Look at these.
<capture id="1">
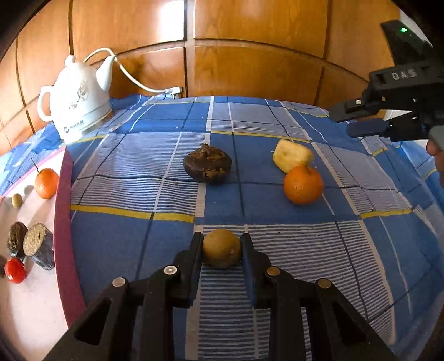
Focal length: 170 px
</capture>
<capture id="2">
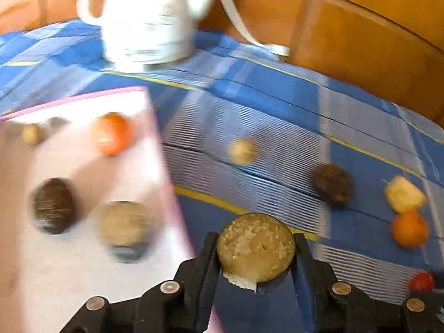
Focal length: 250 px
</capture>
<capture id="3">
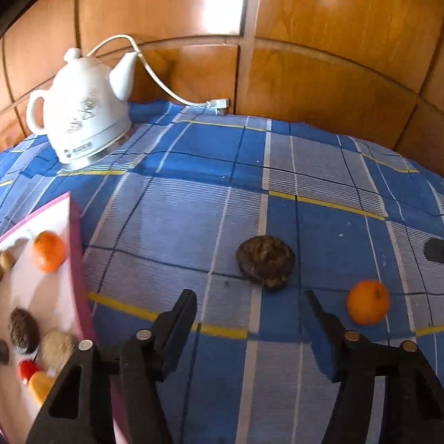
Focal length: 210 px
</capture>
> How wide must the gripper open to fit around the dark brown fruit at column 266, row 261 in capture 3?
approx. 0.048 metres
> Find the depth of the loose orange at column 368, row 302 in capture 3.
approx. 0.142 metres
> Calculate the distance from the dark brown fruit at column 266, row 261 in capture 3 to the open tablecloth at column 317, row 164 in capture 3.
approx. 0.200 metres
